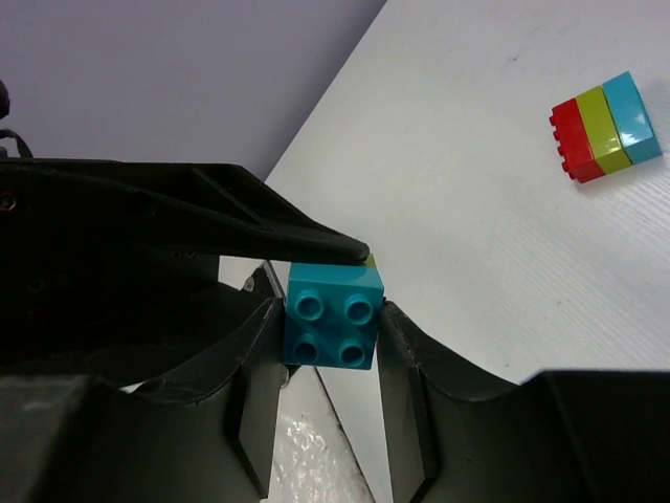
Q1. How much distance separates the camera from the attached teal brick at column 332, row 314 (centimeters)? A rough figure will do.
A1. approximately 13 cm

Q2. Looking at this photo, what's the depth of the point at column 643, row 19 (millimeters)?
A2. approximately 348 mm

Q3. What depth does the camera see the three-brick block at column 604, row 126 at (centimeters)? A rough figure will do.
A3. approximately 31 cm

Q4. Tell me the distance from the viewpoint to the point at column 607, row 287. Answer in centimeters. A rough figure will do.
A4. approximately 31 cm

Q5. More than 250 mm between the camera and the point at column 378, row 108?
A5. yes

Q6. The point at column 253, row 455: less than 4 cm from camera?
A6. no

